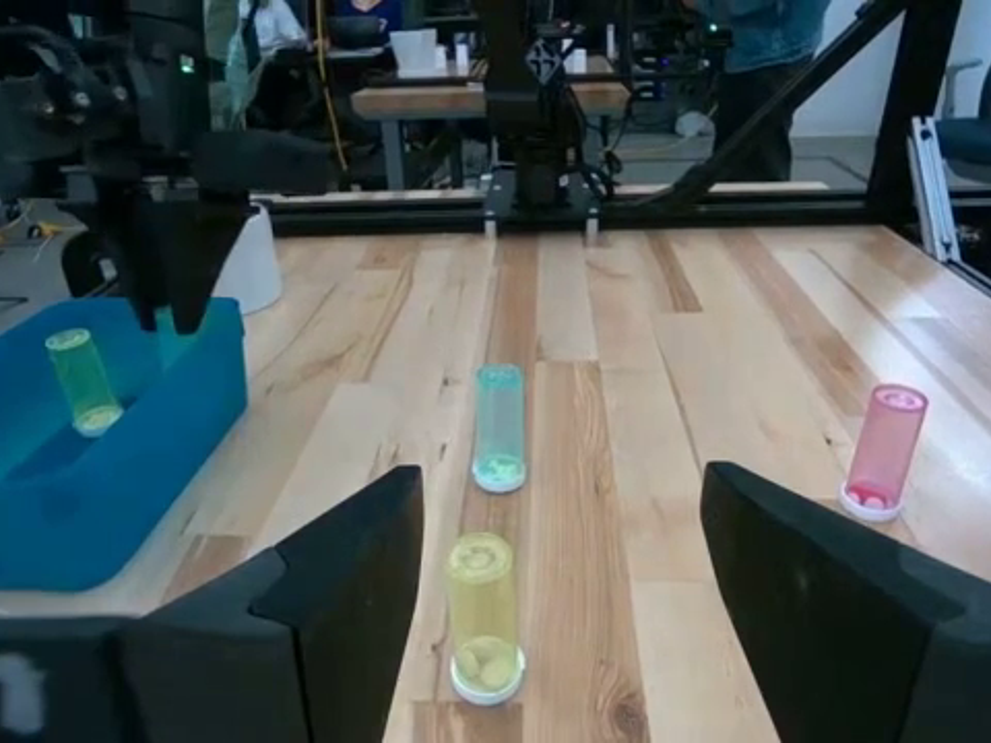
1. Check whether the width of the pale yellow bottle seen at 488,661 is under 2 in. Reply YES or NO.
YES
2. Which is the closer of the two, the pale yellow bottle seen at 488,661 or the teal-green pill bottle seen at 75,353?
the pale yellow bottle
